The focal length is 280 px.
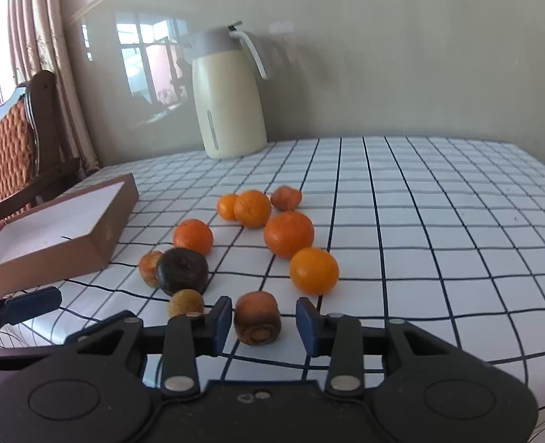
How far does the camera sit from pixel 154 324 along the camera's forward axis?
195 millimetres

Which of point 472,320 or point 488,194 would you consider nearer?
point 472,320

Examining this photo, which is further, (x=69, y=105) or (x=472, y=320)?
(x=69, y=105)

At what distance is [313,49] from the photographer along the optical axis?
526 millimetres

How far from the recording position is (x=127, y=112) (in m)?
0.708

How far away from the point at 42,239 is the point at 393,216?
0.540 meters

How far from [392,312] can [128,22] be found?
875 millimetres

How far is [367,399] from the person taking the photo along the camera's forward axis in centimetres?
5.1

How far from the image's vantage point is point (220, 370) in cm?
15.4

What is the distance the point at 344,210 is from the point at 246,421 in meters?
0.278

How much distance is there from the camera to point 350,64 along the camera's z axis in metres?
0.522

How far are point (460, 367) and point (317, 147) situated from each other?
0.510 m

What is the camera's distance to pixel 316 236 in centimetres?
26.9

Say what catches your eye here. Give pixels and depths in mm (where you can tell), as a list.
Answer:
- dark chocolate doughnut [182, 270]: 209 mm
- wooden chair [13, 145]
- table [440, 214]: 267 mm
- small tan round fruit [185, 303]: 177 mm

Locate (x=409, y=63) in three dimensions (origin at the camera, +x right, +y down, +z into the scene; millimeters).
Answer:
(293, -339, 484)

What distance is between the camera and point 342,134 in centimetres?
60.5

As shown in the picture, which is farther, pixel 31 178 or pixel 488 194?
pixel 31 178

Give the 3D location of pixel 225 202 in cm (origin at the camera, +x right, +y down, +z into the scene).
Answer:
(-5.3, -2.2, 31.3)
